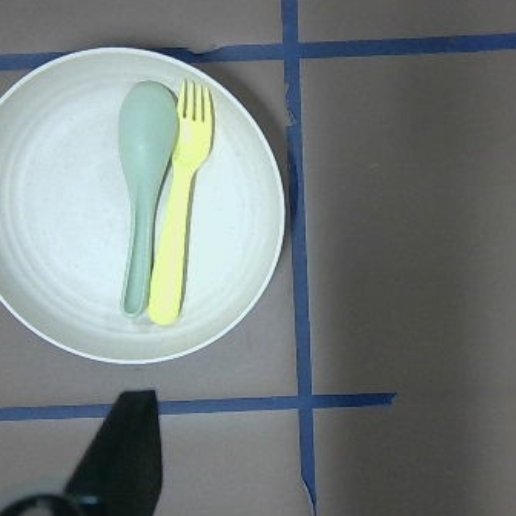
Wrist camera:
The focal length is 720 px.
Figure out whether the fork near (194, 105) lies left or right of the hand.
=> left
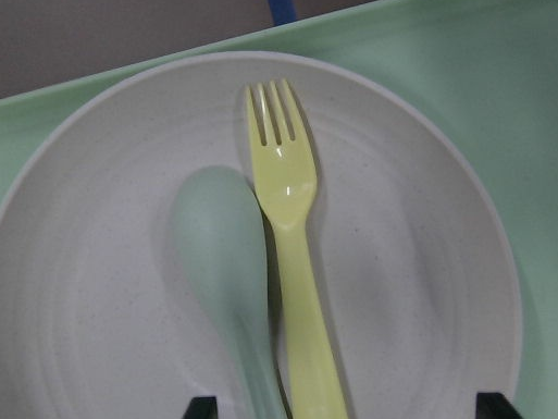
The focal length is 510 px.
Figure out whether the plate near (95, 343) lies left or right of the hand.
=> left
